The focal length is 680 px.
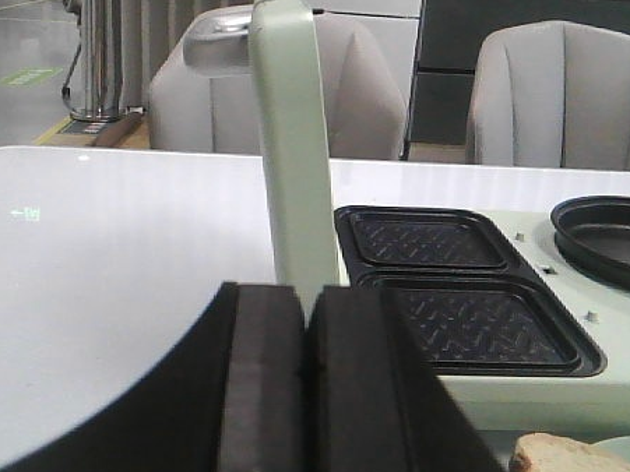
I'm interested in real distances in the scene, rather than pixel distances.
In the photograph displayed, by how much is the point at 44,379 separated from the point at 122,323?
0.250 feet

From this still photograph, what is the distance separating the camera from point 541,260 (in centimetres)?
51.6

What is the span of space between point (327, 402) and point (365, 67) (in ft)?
4.15

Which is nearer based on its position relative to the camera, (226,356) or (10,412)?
(226,356)

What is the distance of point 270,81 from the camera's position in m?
0.31

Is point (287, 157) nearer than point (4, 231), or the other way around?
point (287, 157)

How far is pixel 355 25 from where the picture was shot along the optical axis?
53.23 inches

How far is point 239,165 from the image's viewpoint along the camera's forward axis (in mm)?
875

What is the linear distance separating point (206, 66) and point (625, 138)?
1235 mm

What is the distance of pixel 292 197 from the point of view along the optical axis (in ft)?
1.08

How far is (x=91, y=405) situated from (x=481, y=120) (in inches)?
39.86

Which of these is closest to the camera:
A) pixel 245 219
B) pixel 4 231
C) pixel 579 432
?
pixel 579 432

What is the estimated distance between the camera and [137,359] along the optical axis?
472 millimetres

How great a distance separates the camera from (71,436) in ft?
0.24

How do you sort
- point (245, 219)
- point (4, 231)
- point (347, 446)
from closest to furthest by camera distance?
point (347, 446), point (4, 231), point (245, 219)

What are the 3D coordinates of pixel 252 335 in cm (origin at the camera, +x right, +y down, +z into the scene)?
(-0.9, 1.4, 9.9)

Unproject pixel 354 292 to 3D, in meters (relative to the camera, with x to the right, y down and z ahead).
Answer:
(0.006, 0.009, 0.109)

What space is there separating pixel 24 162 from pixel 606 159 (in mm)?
1106

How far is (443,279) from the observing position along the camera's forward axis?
0.47 m

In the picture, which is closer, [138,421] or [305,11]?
[138,421]

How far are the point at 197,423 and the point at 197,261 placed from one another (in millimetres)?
541

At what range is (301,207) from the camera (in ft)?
1.08

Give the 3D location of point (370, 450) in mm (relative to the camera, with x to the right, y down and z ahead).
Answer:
(6, 23, 78)
